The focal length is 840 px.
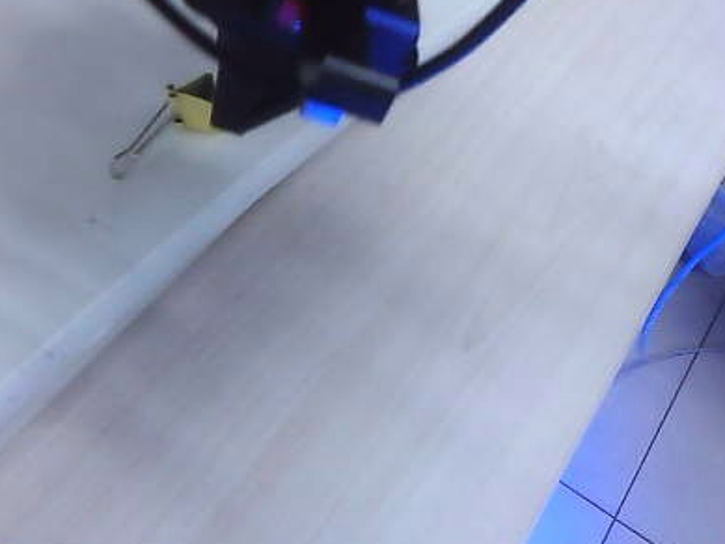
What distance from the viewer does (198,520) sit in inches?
11.75

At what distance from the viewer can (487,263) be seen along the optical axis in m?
0.366

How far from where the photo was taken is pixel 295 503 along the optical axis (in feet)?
0.998

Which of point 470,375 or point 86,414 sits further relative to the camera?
point 470,375

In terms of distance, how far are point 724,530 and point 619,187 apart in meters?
0.873

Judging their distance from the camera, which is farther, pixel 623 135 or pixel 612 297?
pixel 623 135

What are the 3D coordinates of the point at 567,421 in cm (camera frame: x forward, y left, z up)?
(33.2, -8.1, -6.0)

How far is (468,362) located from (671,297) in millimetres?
1041

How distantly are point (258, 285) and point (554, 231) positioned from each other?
13.5cm

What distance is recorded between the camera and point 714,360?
1.234 metres

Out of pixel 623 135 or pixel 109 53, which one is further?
pixel 623 135

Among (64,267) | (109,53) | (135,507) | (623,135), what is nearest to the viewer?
(64,267)

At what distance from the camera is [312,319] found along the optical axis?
0.343 m

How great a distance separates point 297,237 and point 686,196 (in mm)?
190

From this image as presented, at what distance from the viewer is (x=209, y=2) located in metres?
0.197

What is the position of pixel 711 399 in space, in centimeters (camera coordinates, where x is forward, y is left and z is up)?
(119.8, -50.3, -18.5)

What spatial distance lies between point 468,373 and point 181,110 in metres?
0.148

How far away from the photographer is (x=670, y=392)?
3.934 ft

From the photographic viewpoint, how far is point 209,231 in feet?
0.990

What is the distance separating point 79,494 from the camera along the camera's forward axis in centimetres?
29.9

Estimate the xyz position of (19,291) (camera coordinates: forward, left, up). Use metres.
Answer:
(0.272, 0.105, -0.006)

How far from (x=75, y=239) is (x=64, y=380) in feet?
0.154

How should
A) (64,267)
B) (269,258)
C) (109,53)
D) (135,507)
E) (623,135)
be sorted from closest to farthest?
(64,267) → (135,507) → (109,53) → (269,258) → (623,135)
